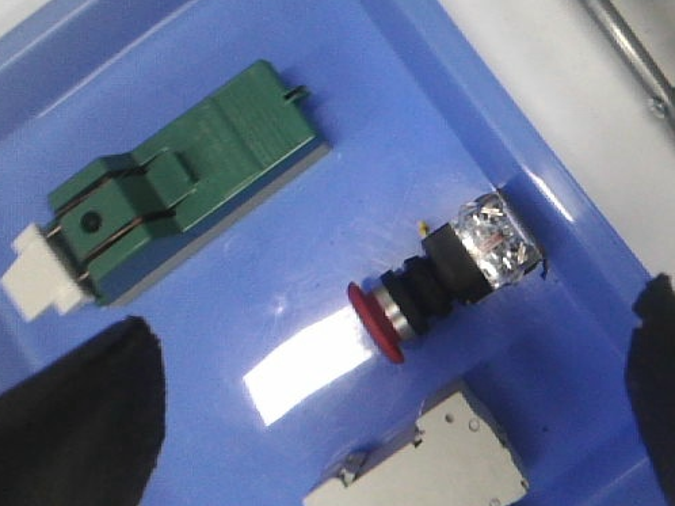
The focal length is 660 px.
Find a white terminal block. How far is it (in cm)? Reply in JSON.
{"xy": [419, 489], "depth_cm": 24.7}
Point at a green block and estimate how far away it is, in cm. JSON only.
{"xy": [178, 190], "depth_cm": 27.5}
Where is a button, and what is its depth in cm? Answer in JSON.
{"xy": [441, 278], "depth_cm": 26.3}
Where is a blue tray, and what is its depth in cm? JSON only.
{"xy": [366, 75], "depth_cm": 30.4}
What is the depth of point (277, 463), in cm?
29.1
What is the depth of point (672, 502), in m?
0.092
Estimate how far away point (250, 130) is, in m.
0.278
